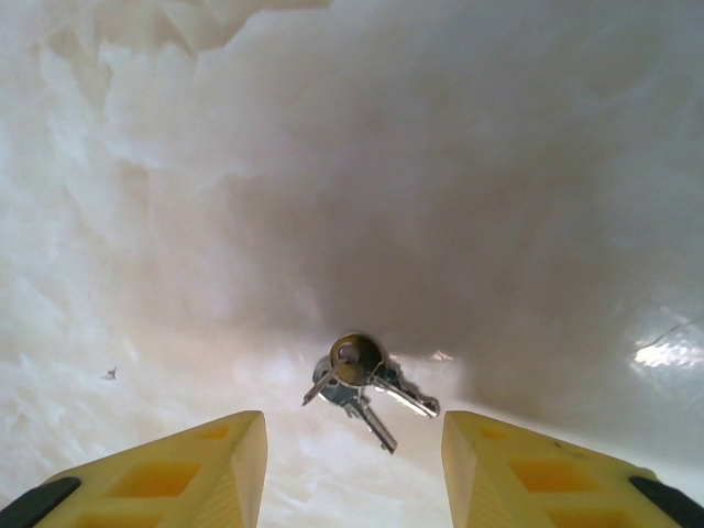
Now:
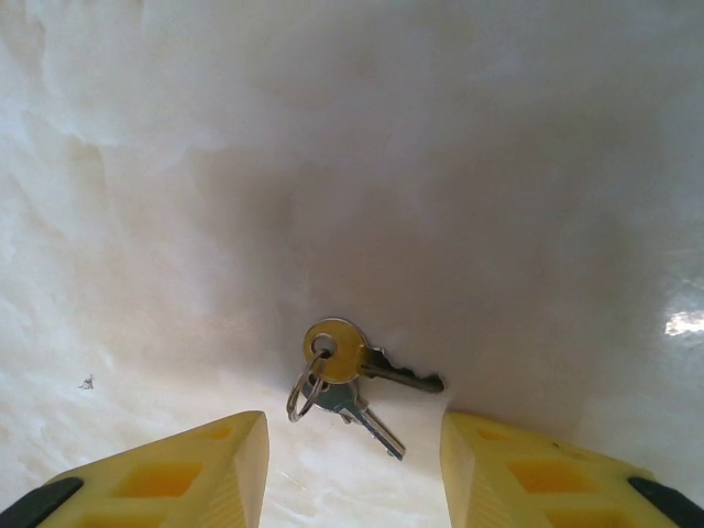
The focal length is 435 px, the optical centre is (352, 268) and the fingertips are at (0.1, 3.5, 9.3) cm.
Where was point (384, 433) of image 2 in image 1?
[380, 429]
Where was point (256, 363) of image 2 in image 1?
[268, 360]
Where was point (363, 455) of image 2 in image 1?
[355, 445]
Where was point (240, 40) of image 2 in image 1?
[276, 93]
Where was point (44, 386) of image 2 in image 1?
[68, 376]
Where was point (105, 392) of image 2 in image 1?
[126, 382]
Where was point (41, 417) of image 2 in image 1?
[61, 405]
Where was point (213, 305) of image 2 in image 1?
[234, 308]
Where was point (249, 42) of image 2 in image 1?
[283, 96]
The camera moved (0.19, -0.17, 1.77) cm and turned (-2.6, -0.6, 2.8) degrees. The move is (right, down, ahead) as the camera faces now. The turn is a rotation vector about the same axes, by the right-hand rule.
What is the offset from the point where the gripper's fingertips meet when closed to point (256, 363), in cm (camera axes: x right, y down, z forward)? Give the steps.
Match in image 1: (268, 360)
Lens distortion: small
Without the rotation = (268, 360) rotated by (2.6, 0.6, -2.8) degrees = (277, 343)
Shift in x = 277 - 256 = 21 px
Pixels from centre = 277 - 352 = -75 px
Depth = (focal length * move right - pixels from centre * move ahead) / shift = (435 * 0.19 - (-75) * 1.77) / 21 = (82.65 - (-132.75)) / 21 = 215.4 / 21 = 10.3 cm
Right of the camera = (x - centre x) * depth / focal length = (256 - 352) * 10.3 / 435 = -2.3 cm
Down from the camera = (y - centre y) * depth / focal length = (363 - 268) * 10.3 / 435 = 2.2 cm
From the fingertips = (right, down, depth) - fingertips = (-2.3, 2.2, 10.3) - (0.1, 3.5, 9.3) = (-2.4, -1.3, 1.0) cm
Between the fingers? maybe
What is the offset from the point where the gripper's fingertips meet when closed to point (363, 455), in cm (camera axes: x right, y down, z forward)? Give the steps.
Match in image 1: (355, 445)
Lens distortion: small
Without the rotation = (355, 445) rotated by (2.6, 0.6, -2.8) degrees = (367, 422)
Shift in y = 422 - 455 = -33 px
Pixels from centre = 422 - 268 = 154 px
Depth = (focal length * move down - pixels from centre * move ahead) / shift = (435 * (-0.17) - 154 * 1.77) / (-33) = (-73.95 - 272.58) / (-33) = -346.53 / (-33) = 10.5 cm
Right of the camera = (x - centre x) * depth / focal length = (363 - 352) * 10.5 / 435 = 0.3 cm
Down from the camera = (y - centre y) * depth / focal length = (455 - 268) * 10.5 / 435 = 4.5 cm
From the fingertips = (right, down, depth) - fingertips = (0.3, 4.5, 10.5) - (0.1, 3.5, 9.3) = (0.2, 1.0, 1.2) cm
Between the fingers? maybe
